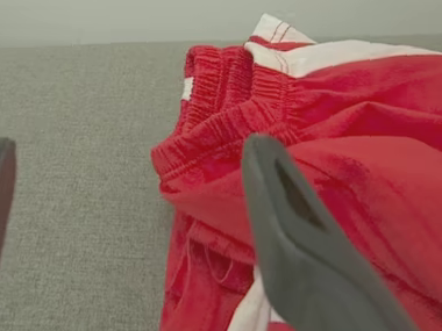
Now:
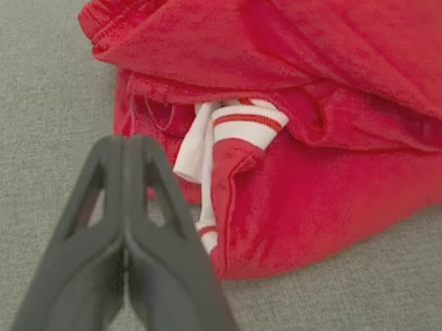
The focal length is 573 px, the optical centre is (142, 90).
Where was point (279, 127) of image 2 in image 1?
hidden
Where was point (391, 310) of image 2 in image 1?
out of view
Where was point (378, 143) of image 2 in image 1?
out of view
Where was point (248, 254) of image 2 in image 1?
out of view
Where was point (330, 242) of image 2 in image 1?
out of view
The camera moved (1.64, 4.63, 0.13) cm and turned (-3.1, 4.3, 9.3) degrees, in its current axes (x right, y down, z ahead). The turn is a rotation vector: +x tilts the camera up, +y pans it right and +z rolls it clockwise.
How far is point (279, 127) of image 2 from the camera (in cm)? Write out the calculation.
Match in image 1: hidden, so can't triangulate
Depth by eye ≈ 21.0 cm
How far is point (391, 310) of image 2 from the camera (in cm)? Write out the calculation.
Match in image 1: out of view, so can't triangulate
Depth by eye ≈ 18.8 cm
